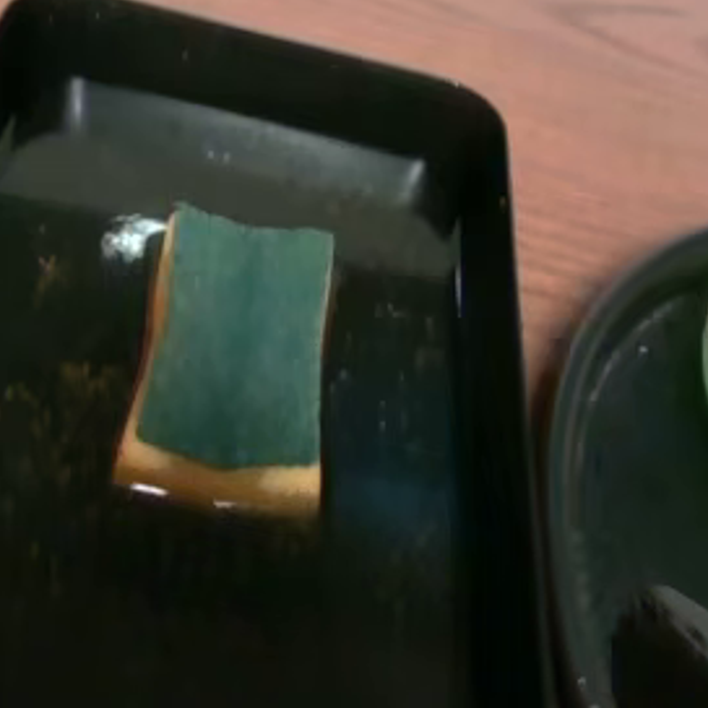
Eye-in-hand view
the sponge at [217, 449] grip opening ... 1.9 inches
